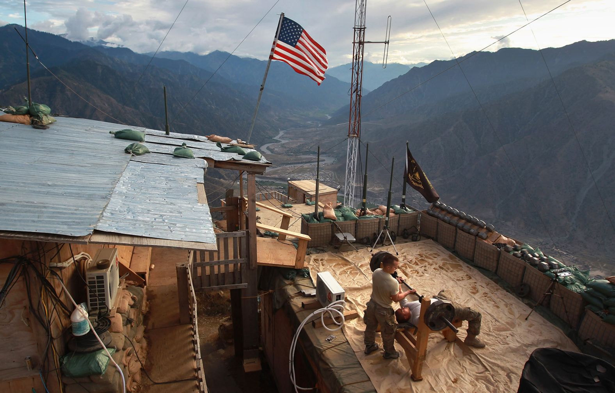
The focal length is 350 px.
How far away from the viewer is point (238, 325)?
1079 centimetres

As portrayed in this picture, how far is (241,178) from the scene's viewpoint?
35.7 feet

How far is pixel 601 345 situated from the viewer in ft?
22.1

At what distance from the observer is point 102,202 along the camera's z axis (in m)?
4.57

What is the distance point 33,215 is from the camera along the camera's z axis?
12.6ft

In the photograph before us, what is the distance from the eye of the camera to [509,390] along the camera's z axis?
6.00 metres

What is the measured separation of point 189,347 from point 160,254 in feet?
13.8

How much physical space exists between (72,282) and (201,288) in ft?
12.8

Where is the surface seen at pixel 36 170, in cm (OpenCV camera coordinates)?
(-414, -40, 534)

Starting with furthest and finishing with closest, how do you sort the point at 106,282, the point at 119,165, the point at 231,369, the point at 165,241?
the point at 231,369
the point at 119,165
the point at 106,282
the point at 165,241

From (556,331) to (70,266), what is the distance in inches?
368

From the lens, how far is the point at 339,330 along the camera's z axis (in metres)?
7.35

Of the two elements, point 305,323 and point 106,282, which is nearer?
point 106,282

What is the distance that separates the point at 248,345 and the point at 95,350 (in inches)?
228

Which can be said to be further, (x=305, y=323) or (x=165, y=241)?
(x=305, y=323)

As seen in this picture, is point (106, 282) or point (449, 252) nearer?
point (106, 282)

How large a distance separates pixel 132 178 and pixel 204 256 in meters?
3.65

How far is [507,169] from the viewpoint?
6225 centimetres

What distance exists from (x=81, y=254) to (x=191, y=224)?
2.42 m

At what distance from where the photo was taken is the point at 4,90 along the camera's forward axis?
2653 inches

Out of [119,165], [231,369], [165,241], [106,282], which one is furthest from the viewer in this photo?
[231,369]

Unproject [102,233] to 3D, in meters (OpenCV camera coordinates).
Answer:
(-2.26, 0.41, 3.85)

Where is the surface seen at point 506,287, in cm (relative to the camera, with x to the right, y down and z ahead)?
(522, 238, 916)
